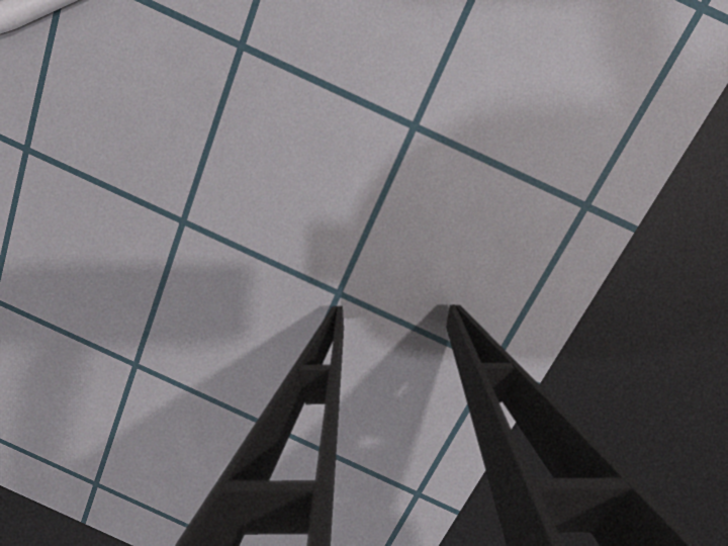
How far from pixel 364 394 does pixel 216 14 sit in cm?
13.2

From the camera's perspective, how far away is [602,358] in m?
0.109

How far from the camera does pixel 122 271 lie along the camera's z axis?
11.4 cm

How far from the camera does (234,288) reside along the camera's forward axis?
4.42 inches

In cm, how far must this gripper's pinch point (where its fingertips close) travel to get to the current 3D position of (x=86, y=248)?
11.2

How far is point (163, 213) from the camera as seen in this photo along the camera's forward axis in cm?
10.9

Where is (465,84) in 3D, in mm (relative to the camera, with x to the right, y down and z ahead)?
(30, -56, 96)

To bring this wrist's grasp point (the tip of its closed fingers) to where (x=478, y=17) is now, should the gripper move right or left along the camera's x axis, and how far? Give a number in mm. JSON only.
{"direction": "right", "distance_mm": 23}

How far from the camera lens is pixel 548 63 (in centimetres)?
9.3

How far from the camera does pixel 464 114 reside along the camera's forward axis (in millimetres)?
97

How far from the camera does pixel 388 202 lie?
10.3 cm

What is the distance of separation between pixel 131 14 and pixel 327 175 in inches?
3.05

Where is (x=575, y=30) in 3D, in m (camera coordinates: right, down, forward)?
(0.060, -0.069, 0.091)

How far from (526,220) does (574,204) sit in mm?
15

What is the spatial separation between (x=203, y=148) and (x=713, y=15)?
0.153m

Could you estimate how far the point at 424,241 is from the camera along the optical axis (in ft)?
0.343

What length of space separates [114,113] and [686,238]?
7.40 inches

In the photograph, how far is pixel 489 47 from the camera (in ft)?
0.306

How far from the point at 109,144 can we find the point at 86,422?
10.7cm

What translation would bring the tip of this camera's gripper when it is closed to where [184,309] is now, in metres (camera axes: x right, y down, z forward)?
(-0.075, -0.001, 0.010)

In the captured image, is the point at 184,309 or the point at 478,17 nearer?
the point at 478,17

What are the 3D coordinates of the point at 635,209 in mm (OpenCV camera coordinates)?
(83, -19, 98)
